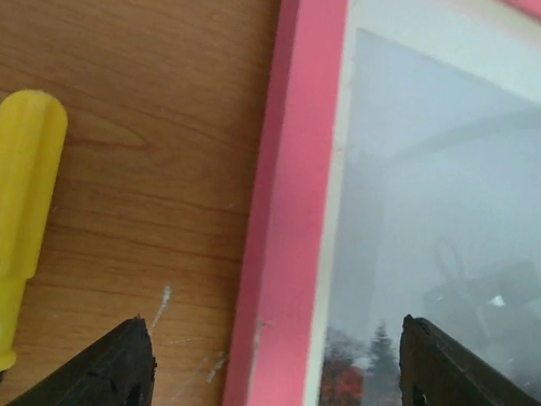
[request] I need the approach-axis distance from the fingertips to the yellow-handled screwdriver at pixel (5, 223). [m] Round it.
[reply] 0.03
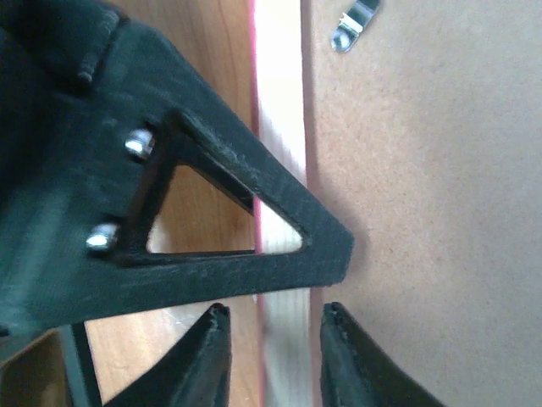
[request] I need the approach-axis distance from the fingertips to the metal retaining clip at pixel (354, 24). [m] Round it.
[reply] 0.13
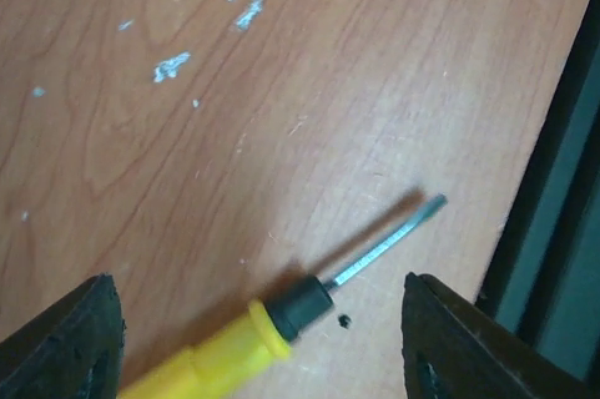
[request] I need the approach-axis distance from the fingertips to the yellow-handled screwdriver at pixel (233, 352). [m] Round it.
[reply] 0.04
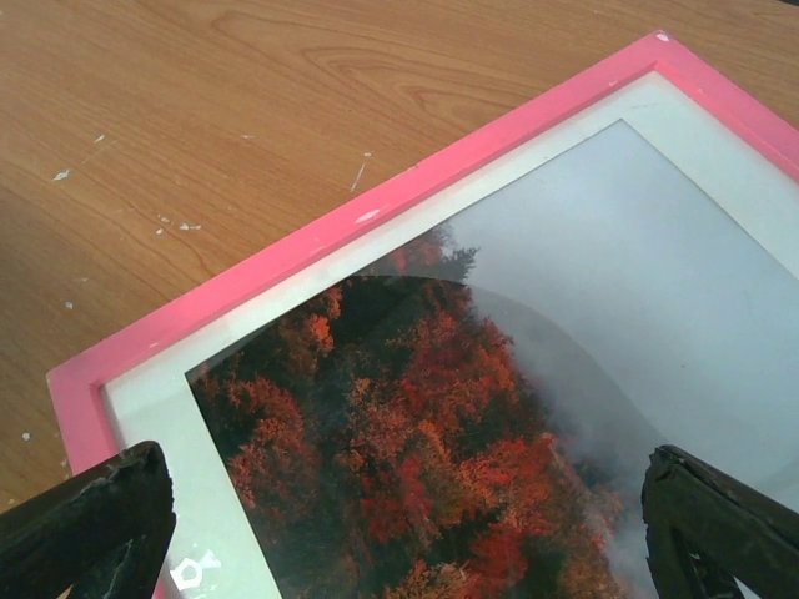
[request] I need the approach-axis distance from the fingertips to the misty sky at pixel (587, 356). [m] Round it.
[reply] 0.14
